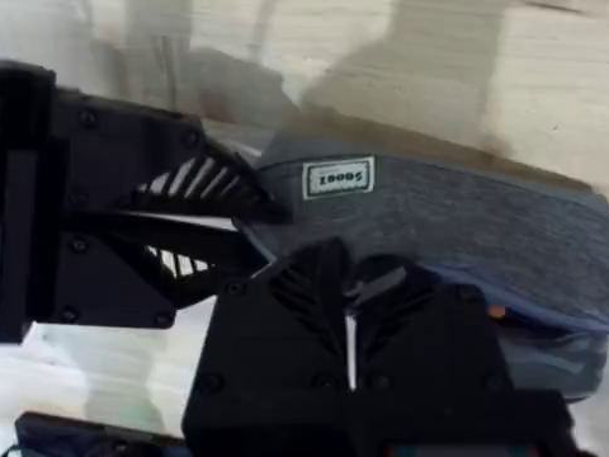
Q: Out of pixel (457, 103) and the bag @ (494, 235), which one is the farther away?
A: pixel (457, 103)
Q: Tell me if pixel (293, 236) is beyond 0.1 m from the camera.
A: yep
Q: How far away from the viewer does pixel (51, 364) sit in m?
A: 0.415
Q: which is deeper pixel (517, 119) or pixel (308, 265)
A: pixel (517, 119)
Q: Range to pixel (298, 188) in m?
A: 0.234
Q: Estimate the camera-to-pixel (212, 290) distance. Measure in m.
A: 0.217
